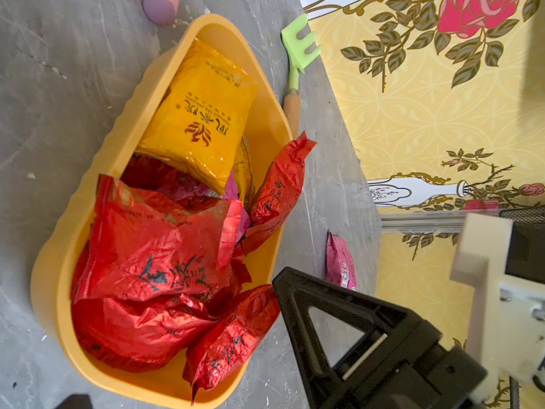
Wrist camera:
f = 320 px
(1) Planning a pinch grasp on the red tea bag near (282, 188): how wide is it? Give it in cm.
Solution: 3.1 centimetres.
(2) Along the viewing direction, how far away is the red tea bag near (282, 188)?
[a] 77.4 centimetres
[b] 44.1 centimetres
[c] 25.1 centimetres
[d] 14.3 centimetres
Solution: c
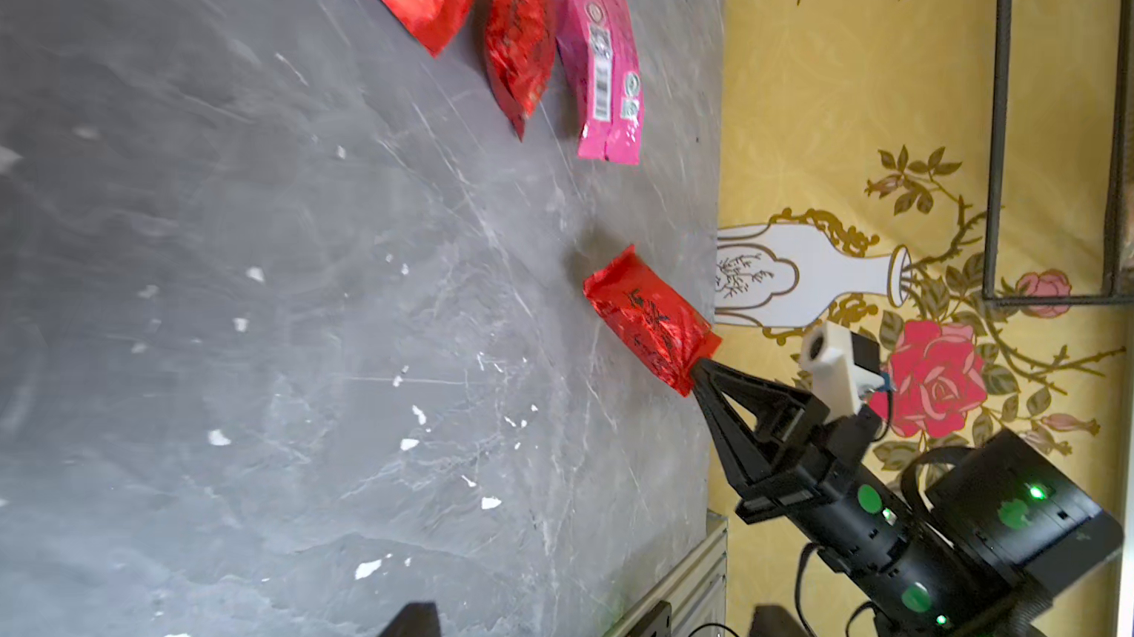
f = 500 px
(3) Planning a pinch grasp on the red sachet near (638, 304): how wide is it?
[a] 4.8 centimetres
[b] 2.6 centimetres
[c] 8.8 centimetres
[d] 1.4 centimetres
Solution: a
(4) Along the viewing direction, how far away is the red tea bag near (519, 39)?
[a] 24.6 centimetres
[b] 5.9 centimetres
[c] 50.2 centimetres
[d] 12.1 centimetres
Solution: a
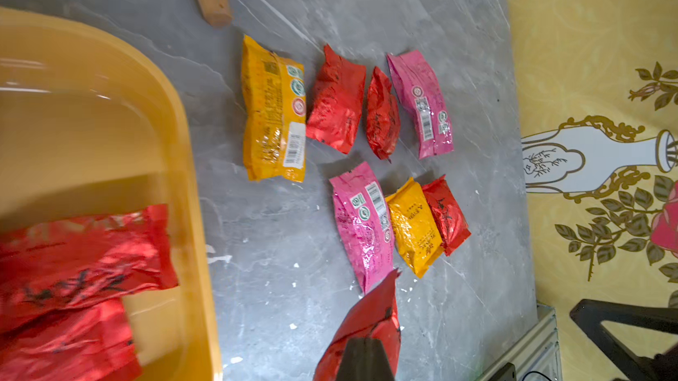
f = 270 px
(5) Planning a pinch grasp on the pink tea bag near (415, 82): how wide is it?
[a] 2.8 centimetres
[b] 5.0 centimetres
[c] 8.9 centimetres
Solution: b
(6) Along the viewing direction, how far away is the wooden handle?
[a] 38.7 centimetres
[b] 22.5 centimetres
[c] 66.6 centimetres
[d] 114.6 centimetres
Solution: b
